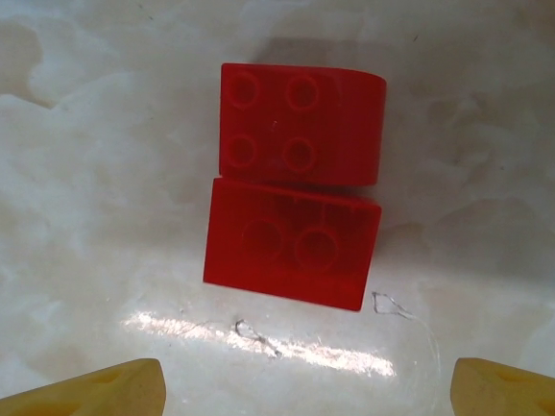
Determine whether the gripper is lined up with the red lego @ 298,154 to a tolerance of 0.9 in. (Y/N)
N.
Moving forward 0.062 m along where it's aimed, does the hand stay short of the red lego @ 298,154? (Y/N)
N.
